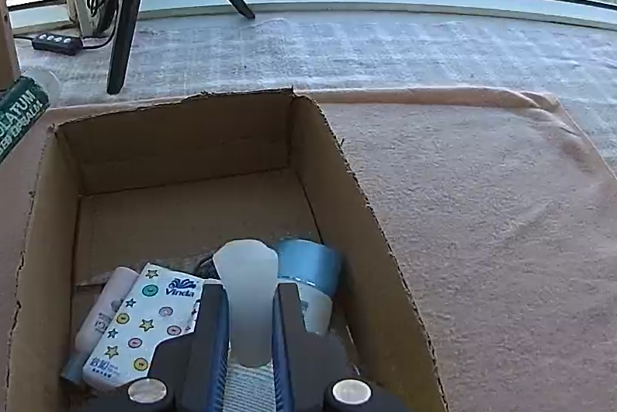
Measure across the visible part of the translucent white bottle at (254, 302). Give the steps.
Physical size ≈ 3.3 cm
Endpoints: (242, 239), (266, 361)
Size in pixels = √((266 - 242)² + (361 - 239)²) = 124 px
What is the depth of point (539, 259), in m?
0.278
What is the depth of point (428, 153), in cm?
35.9
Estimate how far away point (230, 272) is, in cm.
11.9
